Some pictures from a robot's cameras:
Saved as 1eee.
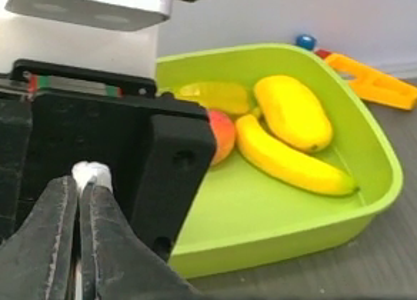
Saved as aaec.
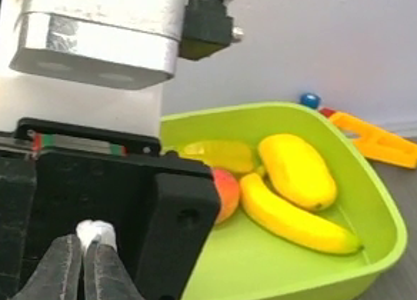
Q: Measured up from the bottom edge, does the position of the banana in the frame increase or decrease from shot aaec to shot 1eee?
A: Increase
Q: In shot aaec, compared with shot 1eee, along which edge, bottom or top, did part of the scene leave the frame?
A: Bottom
